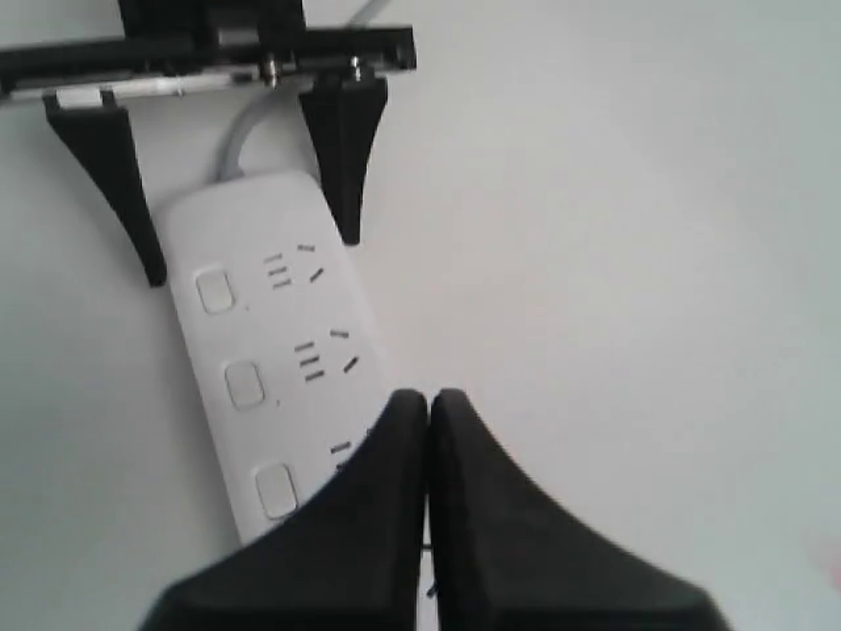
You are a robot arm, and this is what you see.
> How far does the arm still need to advance before the fingertips are even with the power strip? No need to be exact.
~0.12 meters.
> How far left or right of the fingertips is the power strip? No need to be exact.
Left by 0.05 meters.
